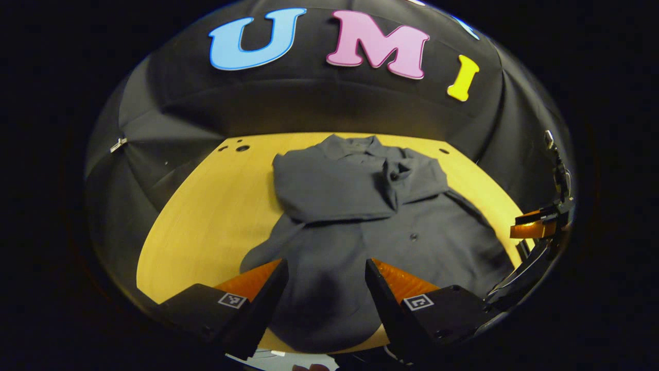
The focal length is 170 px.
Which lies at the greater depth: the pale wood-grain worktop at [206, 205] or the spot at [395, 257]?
The pale wood-grain worktop at [206, 205].
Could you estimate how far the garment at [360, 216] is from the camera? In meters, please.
0.247 m.
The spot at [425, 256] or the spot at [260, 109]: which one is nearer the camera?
The spot at [425, 256].
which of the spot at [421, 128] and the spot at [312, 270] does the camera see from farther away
The spot at [421, 128].
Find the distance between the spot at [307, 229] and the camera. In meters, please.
0.240 m.
